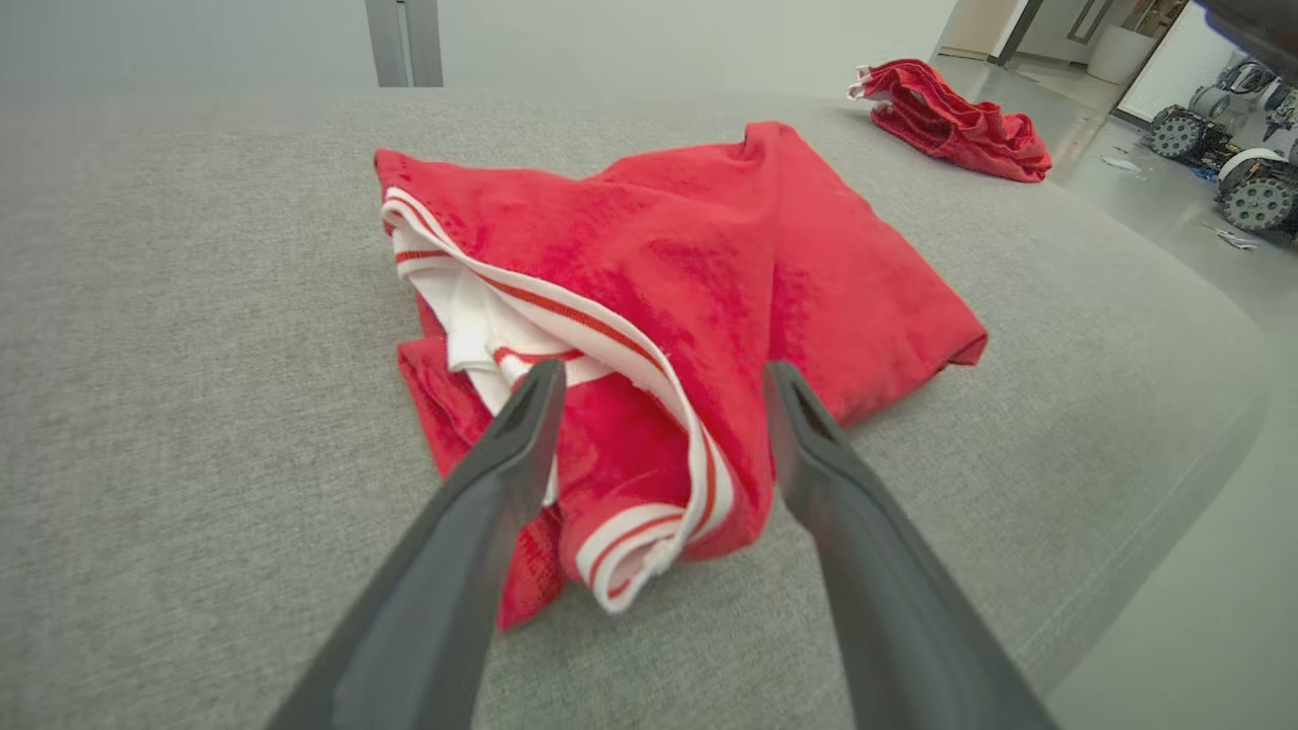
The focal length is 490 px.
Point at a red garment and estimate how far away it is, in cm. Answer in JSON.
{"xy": [696, 265], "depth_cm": 15.4}
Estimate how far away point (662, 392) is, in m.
0.130
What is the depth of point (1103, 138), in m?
2.637
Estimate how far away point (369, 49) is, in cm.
57.4
